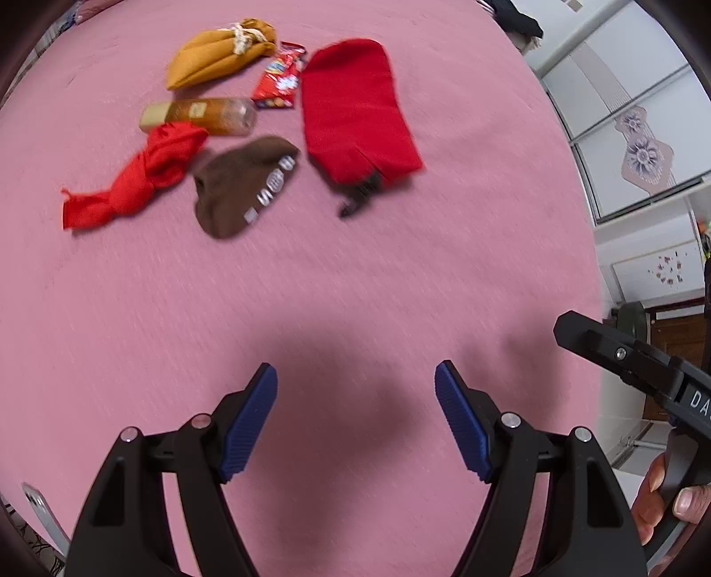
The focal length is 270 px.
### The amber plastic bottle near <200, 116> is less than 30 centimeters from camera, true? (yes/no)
yes

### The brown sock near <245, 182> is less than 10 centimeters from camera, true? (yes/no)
no

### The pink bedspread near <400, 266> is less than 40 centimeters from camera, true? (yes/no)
yes

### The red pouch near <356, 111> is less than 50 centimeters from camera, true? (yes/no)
yes

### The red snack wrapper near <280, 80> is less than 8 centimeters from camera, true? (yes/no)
no

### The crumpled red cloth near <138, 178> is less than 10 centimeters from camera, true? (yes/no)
no

